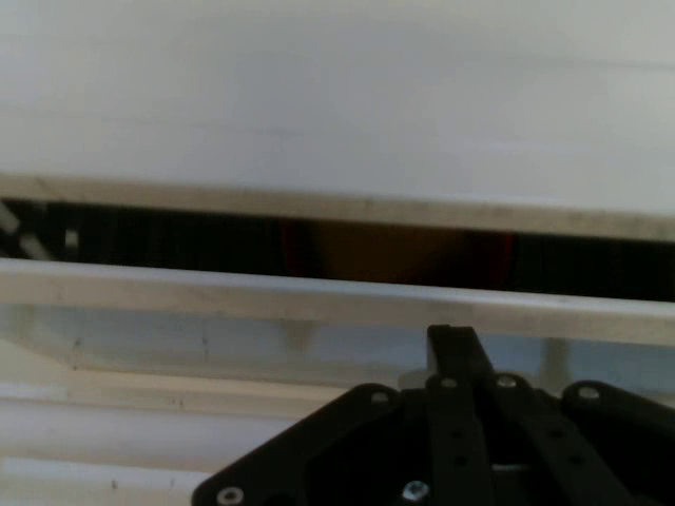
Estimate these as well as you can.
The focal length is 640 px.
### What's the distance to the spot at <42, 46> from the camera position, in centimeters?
It's 20 centimeters away.

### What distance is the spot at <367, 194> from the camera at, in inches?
Roughly 7 inches.

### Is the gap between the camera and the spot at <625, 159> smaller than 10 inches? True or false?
True

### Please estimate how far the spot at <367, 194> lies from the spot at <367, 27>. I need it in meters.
~0.06 meters

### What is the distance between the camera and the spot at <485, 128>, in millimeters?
It's 191 millimeters away.

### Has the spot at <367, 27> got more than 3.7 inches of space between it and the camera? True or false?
True

